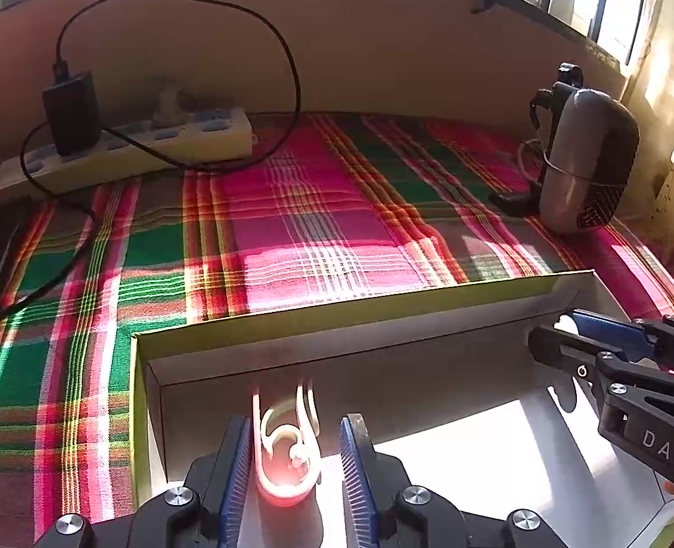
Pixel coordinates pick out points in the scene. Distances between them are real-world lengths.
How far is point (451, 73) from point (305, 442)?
473mm

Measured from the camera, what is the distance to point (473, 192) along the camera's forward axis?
31.0 centimetres

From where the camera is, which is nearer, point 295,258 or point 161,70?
point 295,258

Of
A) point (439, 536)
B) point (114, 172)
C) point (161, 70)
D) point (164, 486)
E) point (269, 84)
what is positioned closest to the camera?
point (439, 536)

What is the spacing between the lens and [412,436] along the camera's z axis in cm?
13.4

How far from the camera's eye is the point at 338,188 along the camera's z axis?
0.272 metres

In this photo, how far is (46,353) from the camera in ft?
0.444

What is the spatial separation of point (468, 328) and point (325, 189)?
0.146 m

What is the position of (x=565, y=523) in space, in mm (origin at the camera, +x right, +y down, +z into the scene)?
(106, 101, 110)

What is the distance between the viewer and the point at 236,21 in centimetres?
30.9

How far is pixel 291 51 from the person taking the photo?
35.3 centimetres

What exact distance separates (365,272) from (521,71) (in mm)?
458

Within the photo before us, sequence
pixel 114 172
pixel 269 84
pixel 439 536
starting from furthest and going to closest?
1. pixel 269 84
2. pixel 114 172
3. pixel 439 536

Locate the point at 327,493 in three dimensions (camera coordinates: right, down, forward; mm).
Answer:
(-2, 77, 113)

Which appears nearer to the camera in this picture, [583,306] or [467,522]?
[467,522]

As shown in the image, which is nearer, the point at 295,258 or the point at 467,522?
the point at 467,522

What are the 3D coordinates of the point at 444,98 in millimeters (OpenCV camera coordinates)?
(148, -239, 442)

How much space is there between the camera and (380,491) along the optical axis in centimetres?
7.5

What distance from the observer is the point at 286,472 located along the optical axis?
10.6 centimetres

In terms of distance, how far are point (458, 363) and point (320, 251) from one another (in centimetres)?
9.8

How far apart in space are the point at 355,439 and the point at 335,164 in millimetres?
250

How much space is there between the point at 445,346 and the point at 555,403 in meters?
0.067

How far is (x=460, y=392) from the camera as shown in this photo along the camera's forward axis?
152mm
